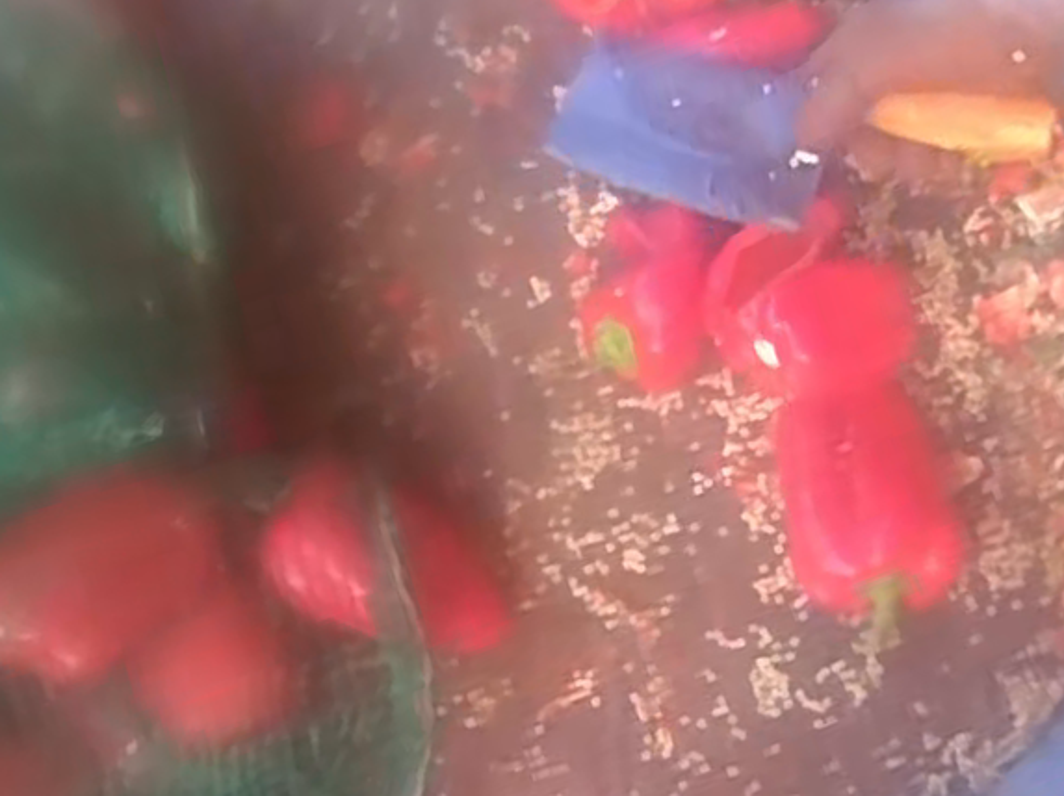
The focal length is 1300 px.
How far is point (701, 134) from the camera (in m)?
0.639
